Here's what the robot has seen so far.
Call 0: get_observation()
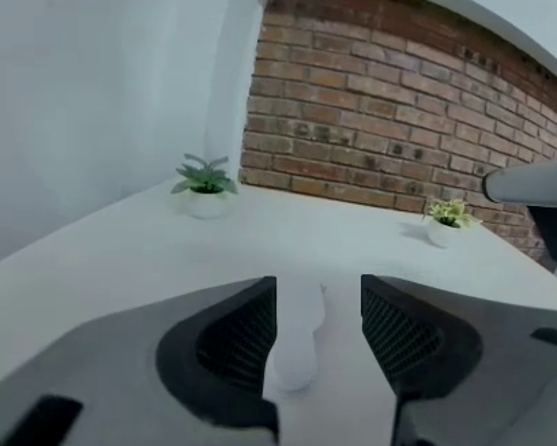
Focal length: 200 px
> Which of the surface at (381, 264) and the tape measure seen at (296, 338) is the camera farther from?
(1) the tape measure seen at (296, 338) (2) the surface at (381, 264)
(2) the surface at (381, 264)
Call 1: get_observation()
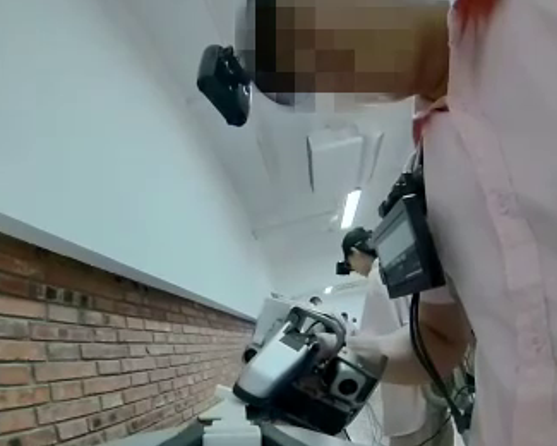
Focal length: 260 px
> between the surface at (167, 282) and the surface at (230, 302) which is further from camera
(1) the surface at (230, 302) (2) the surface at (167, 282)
(1) the surface at (230, 302)
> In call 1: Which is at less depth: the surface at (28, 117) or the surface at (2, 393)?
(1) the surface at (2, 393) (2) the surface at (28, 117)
(1) the surface at (2, 393)
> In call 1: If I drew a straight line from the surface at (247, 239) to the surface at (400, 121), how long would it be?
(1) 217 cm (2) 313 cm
(1) 217 cm
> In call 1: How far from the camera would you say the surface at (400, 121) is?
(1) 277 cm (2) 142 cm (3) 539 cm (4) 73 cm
(1) 277 cm
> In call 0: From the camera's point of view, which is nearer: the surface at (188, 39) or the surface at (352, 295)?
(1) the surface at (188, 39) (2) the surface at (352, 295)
(2) the surface at (352, 295)
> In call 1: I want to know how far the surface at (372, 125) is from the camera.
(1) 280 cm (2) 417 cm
(1) 280 cm
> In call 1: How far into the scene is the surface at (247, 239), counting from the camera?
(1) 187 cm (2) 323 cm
(2) 323 cm
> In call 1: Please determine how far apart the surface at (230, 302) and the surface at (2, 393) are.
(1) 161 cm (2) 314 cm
(1) 161 cm
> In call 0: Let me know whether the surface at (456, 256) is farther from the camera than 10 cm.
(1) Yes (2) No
(1) Yes
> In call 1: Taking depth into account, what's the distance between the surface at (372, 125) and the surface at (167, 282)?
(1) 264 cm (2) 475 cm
(1) 264 cm
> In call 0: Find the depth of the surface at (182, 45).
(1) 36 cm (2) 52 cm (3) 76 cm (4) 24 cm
(1) 36 cm
